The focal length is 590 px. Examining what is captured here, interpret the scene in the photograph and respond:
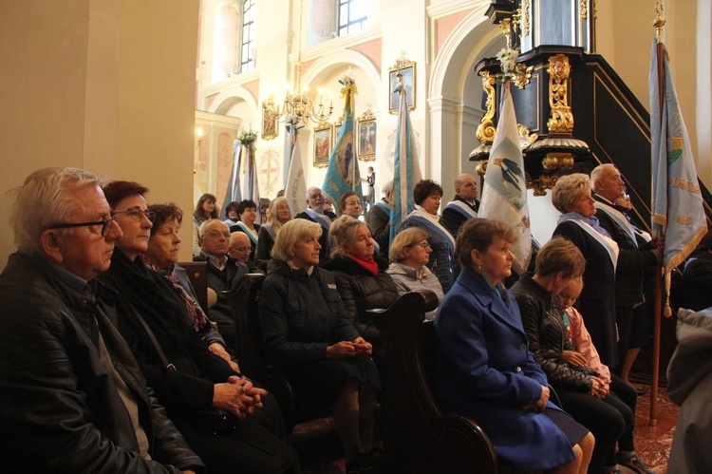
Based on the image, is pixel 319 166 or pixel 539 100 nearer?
pixel 539 100

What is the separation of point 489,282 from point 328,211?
4.46m

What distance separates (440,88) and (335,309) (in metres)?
8.67

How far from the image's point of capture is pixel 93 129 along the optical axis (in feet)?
8.84

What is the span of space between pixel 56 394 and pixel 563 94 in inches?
222

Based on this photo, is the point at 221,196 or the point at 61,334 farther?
the point at 221,196

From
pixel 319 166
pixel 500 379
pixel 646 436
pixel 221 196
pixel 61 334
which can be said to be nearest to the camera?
pixel 61 334

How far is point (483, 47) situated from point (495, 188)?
7.68m

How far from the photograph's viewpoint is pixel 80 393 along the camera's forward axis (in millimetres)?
1494

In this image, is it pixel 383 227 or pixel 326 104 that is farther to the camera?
pixel 326 104

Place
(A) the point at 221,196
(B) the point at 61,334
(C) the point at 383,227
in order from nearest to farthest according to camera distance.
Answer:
(B) the point at 61,334
(C) the point at 383,227
(A) the point at 221,196

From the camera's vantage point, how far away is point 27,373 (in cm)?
139

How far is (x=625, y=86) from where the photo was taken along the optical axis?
6188 millimetres

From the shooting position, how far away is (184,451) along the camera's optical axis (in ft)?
6.15

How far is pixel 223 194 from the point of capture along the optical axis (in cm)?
1777

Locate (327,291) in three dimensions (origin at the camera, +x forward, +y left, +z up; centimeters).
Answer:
(331, 16, -30)

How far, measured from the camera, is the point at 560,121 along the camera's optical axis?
5875 millimetres

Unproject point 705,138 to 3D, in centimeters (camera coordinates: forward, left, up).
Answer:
(729, -430, 121)

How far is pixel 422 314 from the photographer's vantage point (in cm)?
254

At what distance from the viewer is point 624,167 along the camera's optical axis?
6125mm

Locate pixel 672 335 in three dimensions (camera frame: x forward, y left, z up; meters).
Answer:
(5.17, -2.76, -0.86)

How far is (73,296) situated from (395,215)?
4220 mm

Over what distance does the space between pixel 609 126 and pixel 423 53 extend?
5946mm
